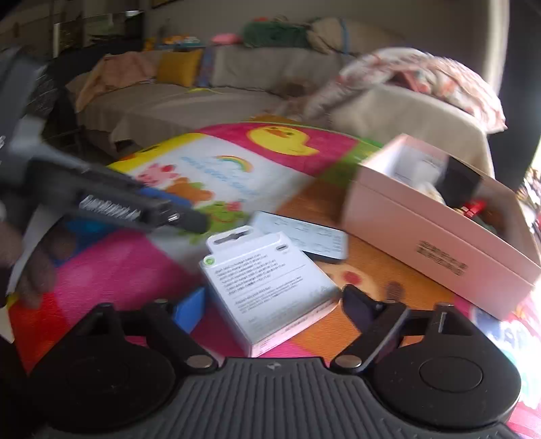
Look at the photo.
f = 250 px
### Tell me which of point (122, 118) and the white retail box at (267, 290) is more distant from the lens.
point (122, 118)

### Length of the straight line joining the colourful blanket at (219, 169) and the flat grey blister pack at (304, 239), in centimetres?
15.3 centimetres

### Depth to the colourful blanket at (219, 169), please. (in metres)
0.298 metres

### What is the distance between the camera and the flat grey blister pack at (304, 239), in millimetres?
207 millimetres

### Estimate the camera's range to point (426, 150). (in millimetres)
301 millimetres

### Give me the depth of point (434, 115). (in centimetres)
36.3 centimetres

